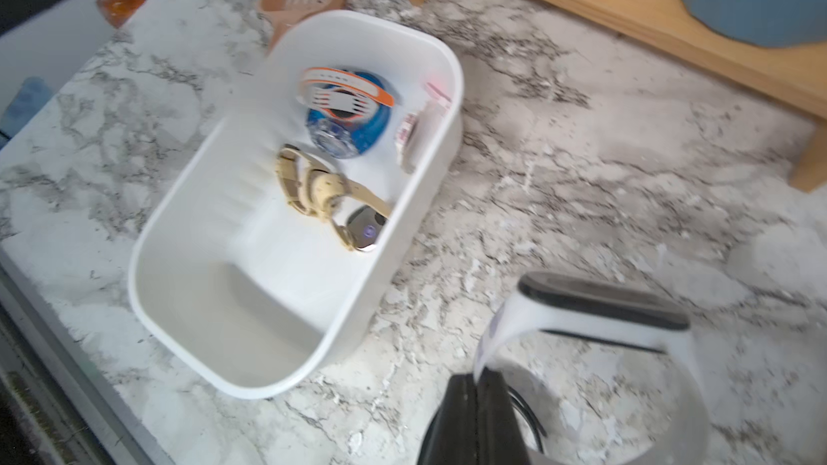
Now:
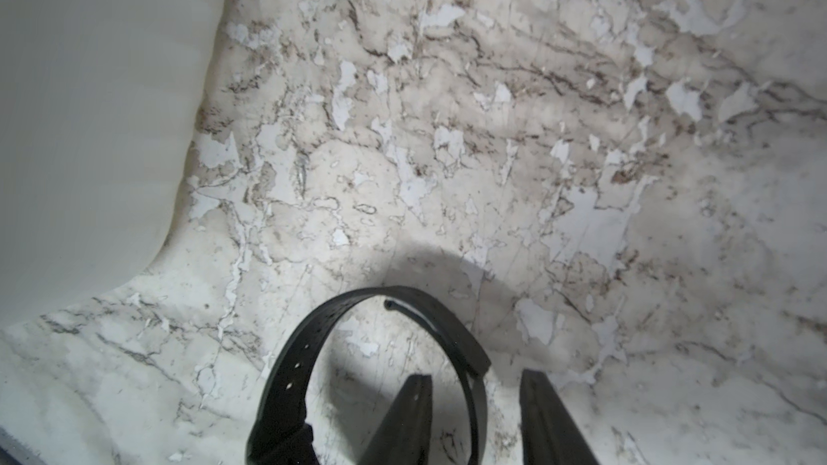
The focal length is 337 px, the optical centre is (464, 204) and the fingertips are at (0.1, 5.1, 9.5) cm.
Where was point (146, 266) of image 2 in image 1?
[343, 357]
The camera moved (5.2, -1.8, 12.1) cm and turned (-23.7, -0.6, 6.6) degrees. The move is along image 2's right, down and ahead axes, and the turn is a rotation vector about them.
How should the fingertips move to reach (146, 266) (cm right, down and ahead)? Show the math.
Match in image 1: (343, 357)
Lens distortion: small
Corrected for the turn = (343, 357) rotated by (23.7, 0.6, -6.6) degrees = (367, 219)
Shift in x = 367 - 146 = 221 px
Pixels from centre = 367 - 464 = -97 px
Depth = (focal length · move right - pixels from centre · move ahead) / shift = (337 · 5.2 - (-97) · 12.1) / 221 = (1752.4 - (-1173.7)) / 221 = 2926.1 / 221 = 13.2 cm
Right of the camera = (x - centre x) · depth / focal length = (146 - 464) · 13.2 / 337 = -12.5 cm
Down from the camera = (y - centre y) · depth / focal length = (266 - 204) · 13.2 / 337 = 2.4 cm
From the fingertips = (right, down, depth) - fingertips = (-12.5, 2.4, 13.2) - (0.1, 5.1, 9.5) = (-12.6, -2.7, 3.7) cm
Would closing now pinch that exact spot? no
